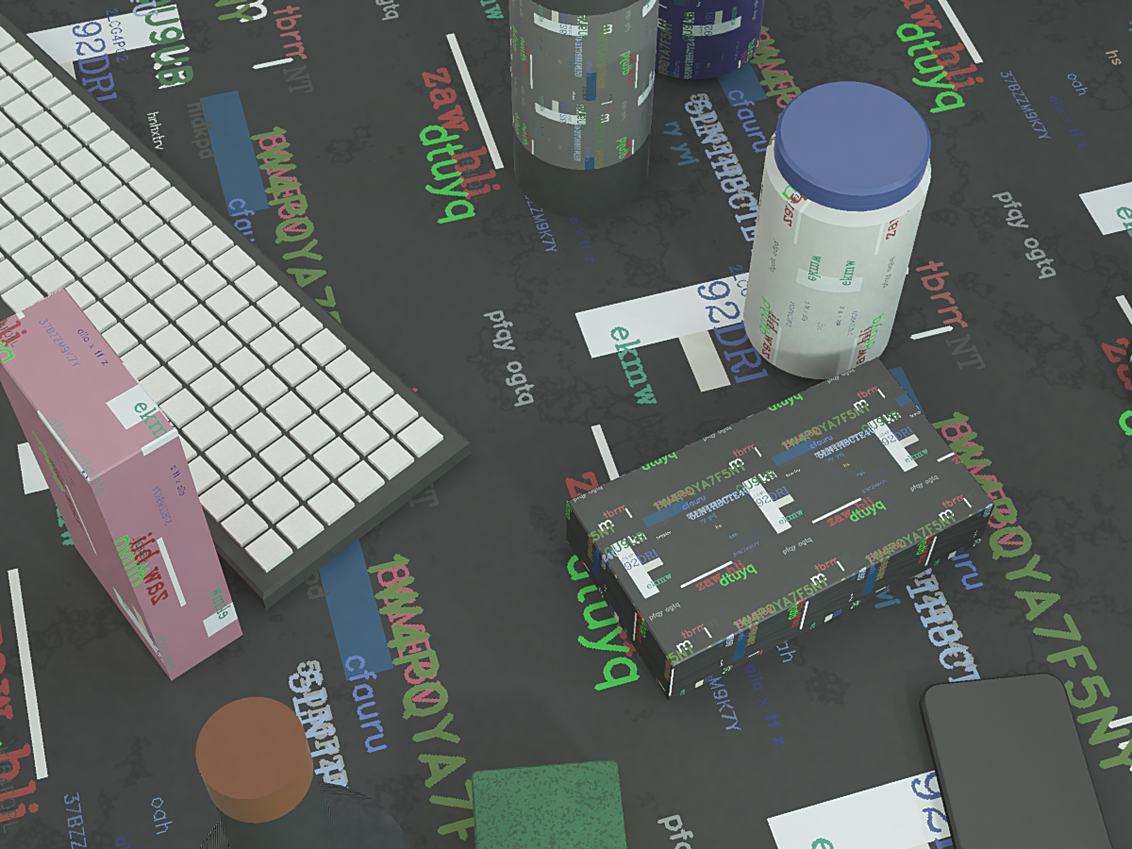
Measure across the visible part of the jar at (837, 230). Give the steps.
Actual span ≈ 7.5 cm
Edge pixels: (756, 219), (913, 241)
Span in pixels = √((913 - 756)² + (241 - 219)²) = 159 px
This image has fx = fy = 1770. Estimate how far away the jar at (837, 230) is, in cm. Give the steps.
Distance = focal length · actual span / span in pixels = 1770 · 7.5 / 159 = 83.5 cm
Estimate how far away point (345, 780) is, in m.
0.80
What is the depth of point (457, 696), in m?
0.82
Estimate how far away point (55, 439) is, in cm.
69.7
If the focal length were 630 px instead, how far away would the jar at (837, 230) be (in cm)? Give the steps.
Distance = focal length · actual span / span in pixels = 630 · 7.5 / 159 = 29.7 cm
